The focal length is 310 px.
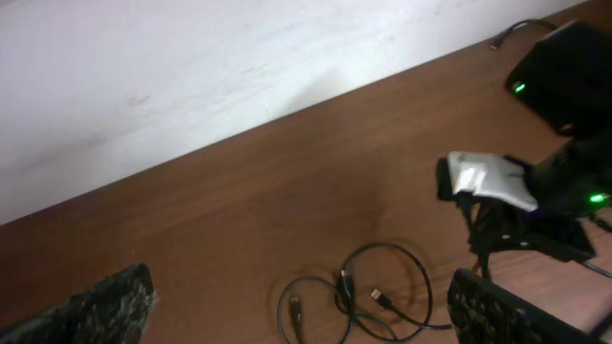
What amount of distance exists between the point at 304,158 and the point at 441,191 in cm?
34.8

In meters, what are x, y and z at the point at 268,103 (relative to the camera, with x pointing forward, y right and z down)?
(0.620, -0.077, -0.138)

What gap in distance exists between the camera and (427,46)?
2.047ft

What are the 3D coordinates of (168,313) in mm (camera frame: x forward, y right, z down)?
(526, -236, 241)

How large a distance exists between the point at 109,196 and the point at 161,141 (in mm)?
177

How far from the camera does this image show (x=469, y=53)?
2.144ft

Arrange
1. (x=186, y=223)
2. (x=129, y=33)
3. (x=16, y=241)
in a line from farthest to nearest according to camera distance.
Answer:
(x=16, y=241) → (x=186, y=223) → (x=129, y=33)

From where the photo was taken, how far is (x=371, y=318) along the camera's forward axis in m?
0.47

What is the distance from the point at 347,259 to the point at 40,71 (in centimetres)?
52.7

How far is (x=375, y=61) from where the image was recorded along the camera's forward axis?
0.61m

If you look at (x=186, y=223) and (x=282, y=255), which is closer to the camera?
(x=282, y=255)

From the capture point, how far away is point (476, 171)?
11.34 inches

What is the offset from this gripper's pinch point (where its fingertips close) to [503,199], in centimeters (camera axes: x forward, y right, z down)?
(18.4, 17.9, -1.0)

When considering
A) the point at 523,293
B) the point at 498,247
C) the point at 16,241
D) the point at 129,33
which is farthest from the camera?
the point at 16,241

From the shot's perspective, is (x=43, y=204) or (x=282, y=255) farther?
(x=43, y=204)

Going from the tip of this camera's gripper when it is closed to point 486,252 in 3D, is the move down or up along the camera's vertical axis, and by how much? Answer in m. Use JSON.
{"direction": "down", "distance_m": 0.057}

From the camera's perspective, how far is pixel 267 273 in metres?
0.53

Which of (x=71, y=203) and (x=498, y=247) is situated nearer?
(x=498, y=247)

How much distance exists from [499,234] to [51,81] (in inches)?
23.74

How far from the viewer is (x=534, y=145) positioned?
1.773ft

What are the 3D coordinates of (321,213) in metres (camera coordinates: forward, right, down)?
(0.557, 0.027, 0.073)

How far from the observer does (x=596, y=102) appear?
8.59 inches

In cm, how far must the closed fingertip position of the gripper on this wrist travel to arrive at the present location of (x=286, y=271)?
44.9

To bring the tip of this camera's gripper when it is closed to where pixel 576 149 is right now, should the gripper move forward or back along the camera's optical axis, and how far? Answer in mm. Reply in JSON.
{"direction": "forward", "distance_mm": 145}

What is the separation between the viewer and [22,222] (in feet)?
2.19

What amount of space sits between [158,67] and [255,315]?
16.58 inches

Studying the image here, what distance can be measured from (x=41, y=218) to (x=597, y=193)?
0.91 meters
